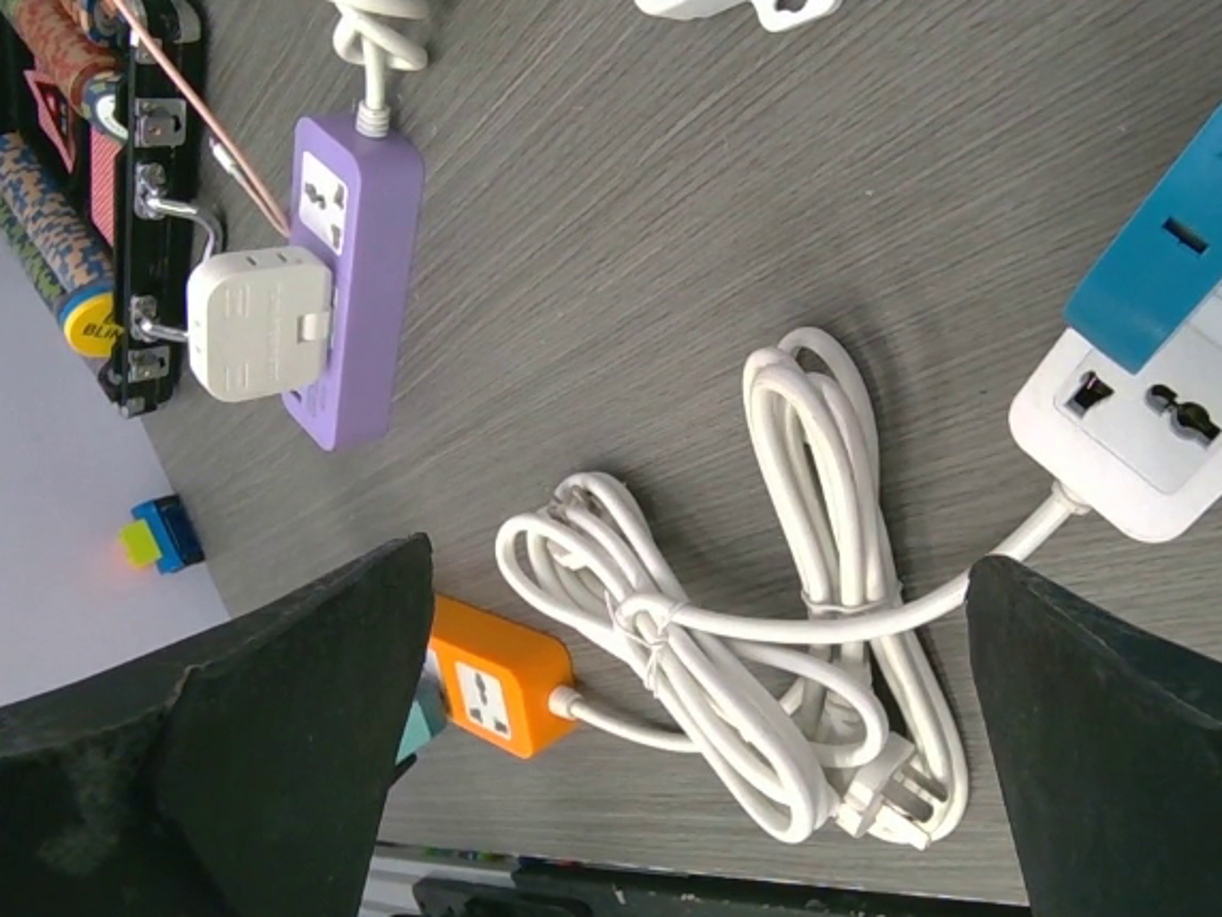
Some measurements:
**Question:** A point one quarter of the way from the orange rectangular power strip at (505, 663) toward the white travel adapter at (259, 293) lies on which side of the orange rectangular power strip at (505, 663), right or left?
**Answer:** left

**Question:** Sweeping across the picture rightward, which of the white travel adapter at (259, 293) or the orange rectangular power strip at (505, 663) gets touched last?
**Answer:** the orange rectangular power strip

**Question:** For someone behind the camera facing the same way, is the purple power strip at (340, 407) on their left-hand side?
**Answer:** yes

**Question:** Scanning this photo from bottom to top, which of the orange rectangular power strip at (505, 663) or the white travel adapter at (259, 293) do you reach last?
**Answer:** the white travel adapter

